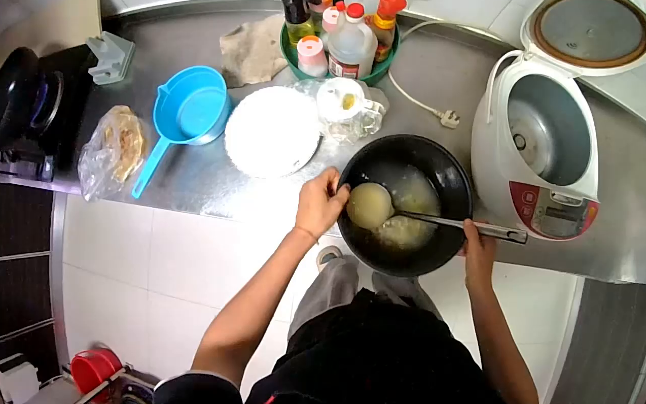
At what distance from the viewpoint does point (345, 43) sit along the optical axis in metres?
0.493

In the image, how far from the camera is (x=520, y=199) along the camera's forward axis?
1.371ft

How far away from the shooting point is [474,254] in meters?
0.428

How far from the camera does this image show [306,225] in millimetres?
440

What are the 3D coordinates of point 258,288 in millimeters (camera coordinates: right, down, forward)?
(-85, 110, 386)

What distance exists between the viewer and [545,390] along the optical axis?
4.620 feet

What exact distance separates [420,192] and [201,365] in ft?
1.658

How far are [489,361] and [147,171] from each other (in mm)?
724

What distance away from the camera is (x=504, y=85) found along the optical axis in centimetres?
46.4

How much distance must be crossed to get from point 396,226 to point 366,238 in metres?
0.068

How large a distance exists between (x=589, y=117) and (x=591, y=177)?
13.2 cm

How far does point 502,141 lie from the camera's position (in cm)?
45.0

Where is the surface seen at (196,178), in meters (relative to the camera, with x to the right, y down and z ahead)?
(-0.290, -0.059, 0.670)

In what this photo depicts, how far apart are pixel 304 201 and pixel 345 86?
0.731 ft

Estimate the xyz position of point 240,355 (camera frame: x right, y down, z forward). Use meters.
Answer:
(-0.111, 0.194, 0.357)

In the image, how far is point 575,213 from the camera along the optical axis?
41.1cm

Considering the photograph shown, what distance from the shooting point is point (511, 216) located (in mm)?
446

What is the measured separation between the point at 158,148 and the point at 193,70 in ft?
0.614
